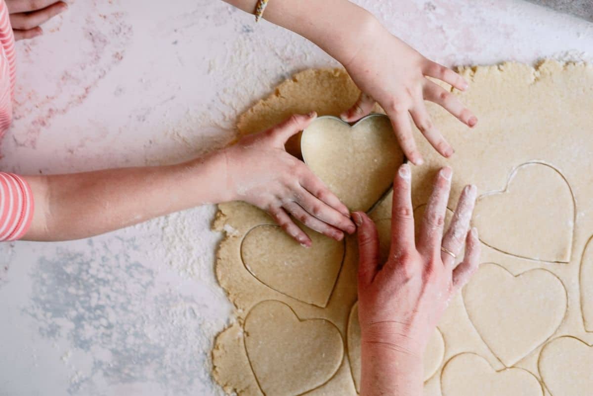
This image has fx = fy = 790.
In real life, the heart-shaped dough cutout @ [293, 263] is about 3.0 in long.
Side to side, the width of the heart outline cut in dough @ [515, 310] is about 3.0 in.
The distance from the camera to the heart-shaped dough cutout @ [293, 263] is 23.5 in.
Going straight from the heart outline cut in dough @ [515, 310] to the heart-shaped dough cutout @ [293, 263] covers 6.7 in.
From the look of it, the heart outline cut in dough @ [515, 310] is 23.3 in from the camera.
